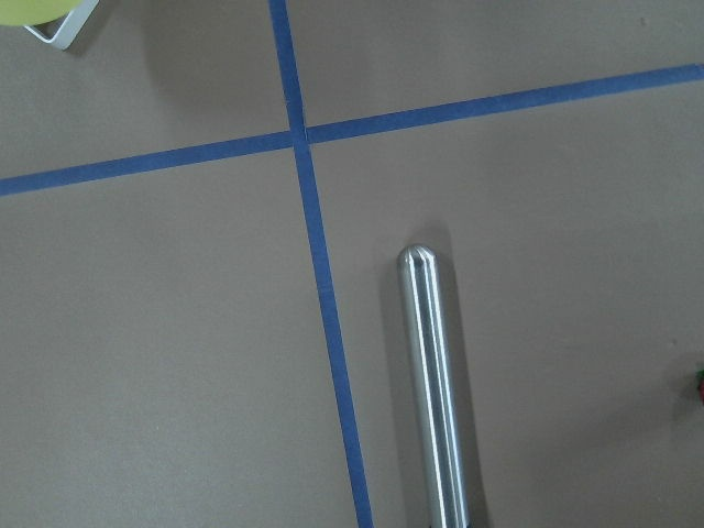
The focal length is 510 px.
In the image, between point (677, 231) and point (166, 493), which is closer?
point (677, 231)

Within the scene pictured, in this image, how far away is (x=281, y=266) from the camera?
12.19 inches

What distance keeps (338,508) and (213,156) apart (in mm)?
233

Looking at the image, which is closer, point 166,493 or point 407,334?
point 407,334

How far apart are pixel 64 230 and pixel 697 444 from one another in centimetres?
41.2

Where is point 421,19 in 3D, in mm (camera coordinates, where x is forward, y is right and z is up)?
(290, 39, 141)

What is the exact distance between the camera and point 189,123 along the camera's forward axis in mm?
300

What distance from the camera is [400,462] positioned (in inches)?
12.73

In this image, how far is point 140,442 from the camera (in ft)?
1.06

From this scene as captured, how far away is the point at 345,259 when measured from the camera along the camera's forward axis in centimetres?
30.8

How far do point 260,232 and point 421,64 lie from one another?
136mm

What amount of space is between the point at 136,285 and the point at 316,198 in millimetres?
122

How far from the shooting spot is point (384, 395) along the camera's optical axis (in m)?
0.32

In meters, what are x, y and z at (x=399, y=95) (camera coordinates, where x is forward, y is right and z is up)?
(0.296, 0.027, 0.099)

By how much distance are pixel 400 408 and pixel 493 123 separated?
180 millimetres

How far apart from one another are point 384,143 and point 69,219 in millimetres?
194

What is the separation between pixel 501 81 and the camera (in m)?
0.29

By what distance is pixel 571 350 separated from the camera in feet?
1.02

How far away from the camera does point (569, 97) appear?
29.4 centimetres

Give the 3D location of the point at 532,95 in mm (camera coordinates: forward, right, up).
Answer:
(294, 104, 99)
